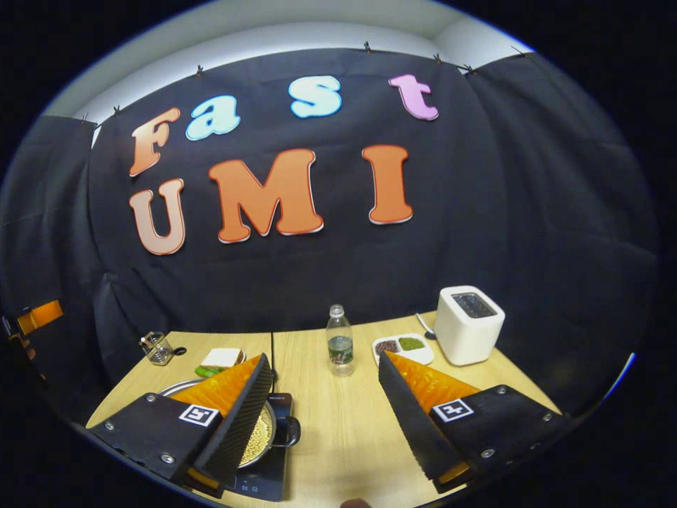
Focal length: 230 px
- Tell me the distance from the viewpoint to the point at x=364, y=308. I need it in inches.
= 29.7
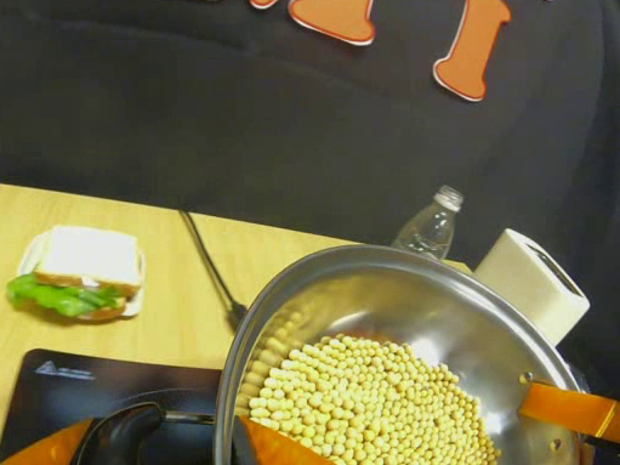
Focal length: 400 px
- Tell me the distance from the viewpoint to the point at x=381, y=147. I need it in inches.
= 27.6
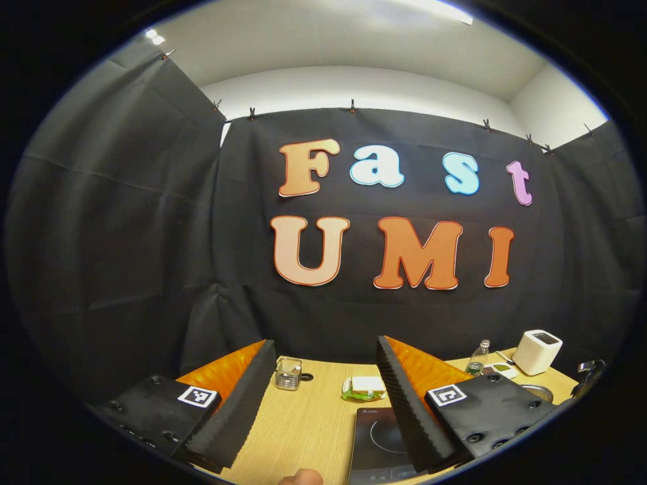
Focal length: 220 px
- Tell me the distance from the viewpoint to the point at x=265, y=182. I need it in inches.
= 34.1
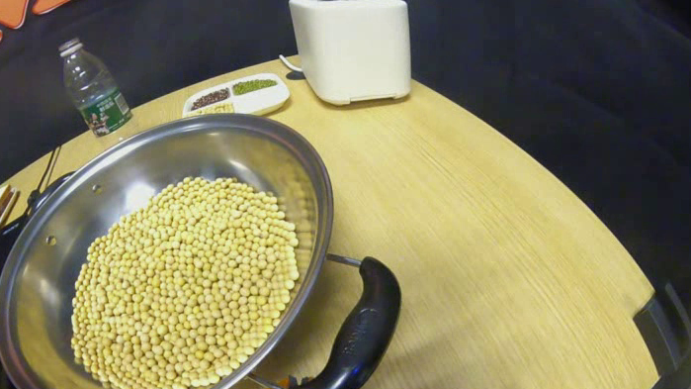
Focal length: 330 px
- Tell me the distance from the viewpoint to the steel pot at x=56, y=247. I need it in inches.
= 7.4
